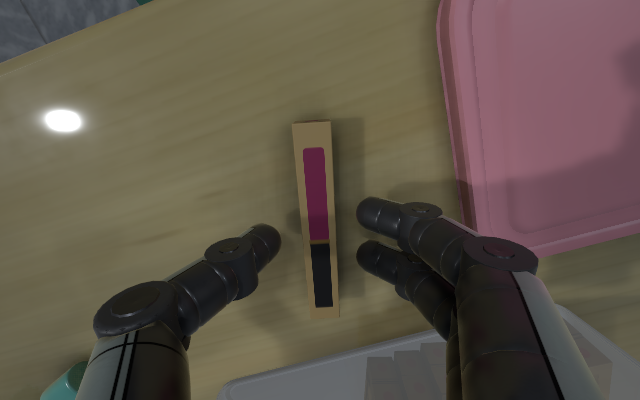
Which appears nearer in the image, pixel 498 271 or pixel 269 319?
pixel 498 271

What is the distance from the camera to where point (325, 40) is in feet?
0.377

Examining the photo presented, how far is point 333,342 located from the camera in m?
0.178

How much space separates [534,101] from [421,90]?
0.047 m

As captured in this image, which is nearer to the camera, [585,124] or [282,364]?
[585,124]

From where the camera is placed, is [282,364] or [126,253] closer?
[126,253]

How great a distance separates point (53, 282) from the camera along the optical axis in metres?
0.159

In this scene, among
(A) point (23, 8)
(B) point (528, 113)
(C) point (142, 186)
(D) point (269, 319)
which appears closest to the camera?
(B) point (528, 113)

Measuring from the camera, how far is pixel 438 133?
0.425 feet

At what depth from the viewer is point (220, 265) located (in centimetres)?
9.3

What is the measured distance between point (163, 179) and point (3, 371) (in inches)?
7.92

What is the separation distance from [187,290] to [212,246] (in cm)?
2.4

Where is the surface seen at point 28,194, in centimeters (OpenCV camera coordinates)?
(-15.5, -0.3, 13.9)

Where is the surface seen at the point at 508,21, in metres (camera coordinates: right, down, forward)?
(0.074, -0.070, 0.103)

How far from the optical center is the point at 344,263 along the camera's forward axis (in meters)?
0.156

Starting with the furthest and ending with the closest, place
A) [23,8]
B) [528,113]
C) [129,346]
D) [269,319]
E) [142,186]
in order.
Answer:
[23,8]
[269,319]
[142,186]
[528,113]
[129,346]

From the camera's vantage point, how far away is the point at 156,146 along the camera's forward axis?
5.14 inches

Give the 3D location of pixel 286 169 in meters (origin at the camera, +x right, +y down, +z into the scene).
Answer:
(-0.017, -0.016, 0.135)

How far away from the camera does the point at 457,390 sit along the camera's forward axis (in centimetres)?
6.3

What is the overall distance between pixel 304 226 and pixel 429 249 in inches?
2.38

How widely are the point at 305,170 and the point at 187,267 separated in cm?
6.1

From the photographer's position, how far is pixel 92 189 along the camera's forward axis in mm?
138

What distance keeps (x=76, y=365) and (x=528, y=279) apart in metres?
0.255
